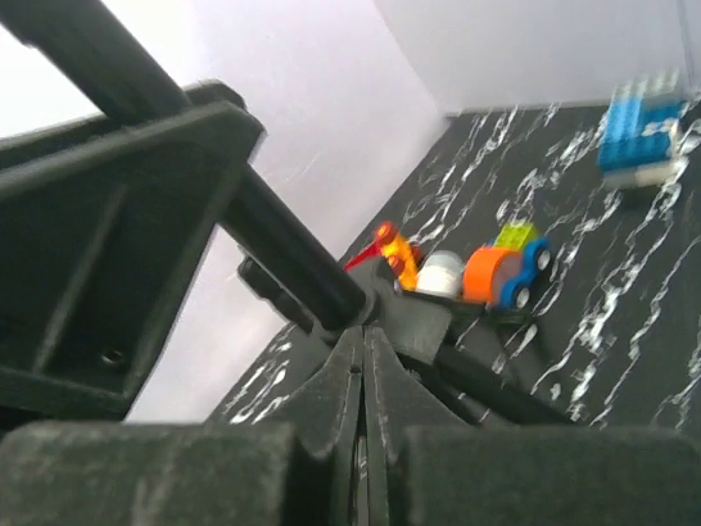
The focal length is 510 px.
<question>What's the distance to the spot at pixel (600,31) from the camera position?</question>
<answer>22.1 inches</answer>
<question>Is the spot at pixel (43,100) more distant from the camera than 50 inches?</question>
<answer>no</answer>
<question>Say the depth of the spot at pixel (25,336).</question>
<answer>4.7 inches</answer>
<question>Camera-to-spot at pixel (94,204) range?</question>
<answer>4.7 inches</answer>
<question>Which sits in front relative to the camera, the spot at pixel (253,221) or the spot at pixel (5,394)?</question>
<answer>the spot at pixel (5,394)</answer>
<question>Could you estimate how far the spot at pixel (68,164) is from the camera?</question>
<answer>4.5 inches</answer>
